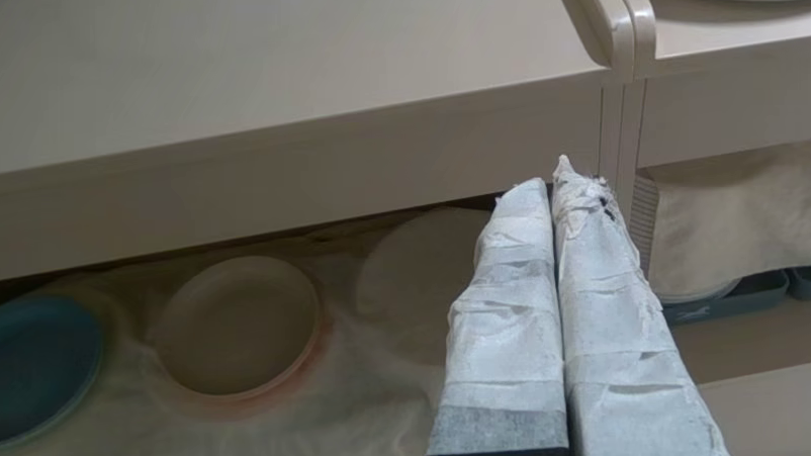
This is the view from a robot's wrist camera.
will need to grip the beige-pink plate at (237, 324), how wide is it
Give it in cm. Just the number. 19.2
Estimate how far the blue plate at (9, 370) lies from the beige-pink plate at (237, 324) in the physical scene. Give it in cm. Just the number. 27.5
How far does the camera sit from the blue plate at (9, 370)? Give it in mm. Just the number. 778
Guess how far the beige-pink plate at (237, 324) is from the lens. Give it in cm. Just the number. 80.2
